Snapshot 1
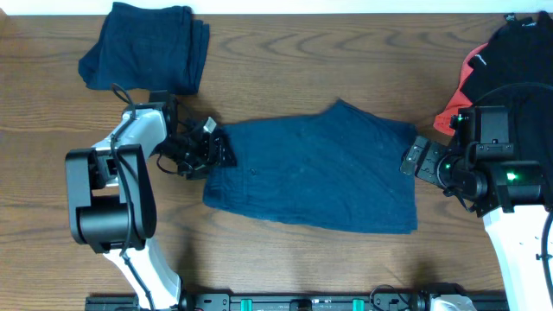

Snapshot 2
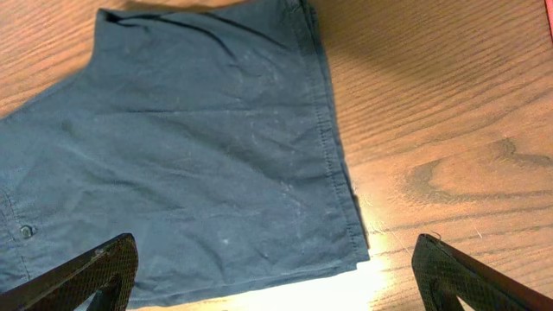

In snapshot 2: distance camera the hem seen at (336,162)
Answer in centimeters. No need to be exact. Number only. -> 28
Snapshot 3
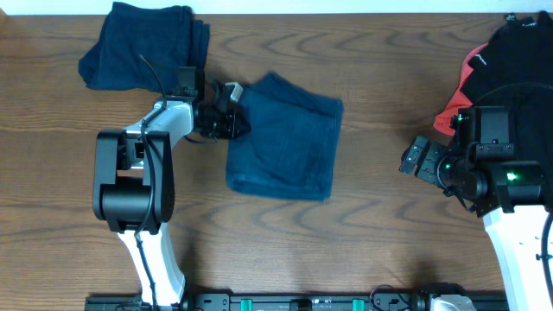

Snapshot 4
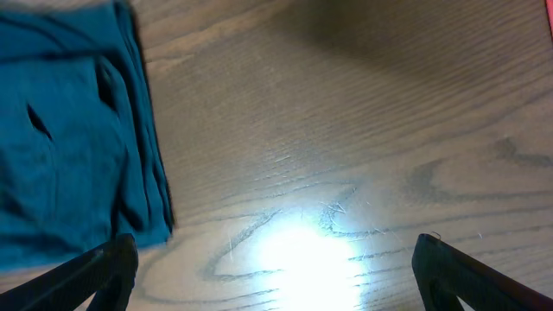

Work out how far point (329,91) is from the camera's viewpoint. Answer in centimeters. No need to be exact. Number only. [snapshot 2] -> 27
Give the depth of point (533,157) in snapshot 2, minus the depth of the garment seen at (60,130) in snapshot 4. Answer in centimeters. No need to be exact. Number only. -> -9
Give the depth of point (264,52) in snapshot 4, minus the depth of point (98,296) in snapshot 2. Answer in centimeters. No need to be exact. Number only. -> 20
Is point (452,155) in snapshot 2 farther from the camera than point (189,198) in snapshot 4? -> no
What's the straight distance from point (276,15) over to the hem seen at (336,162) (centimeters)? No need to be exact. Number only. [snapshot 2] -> 16
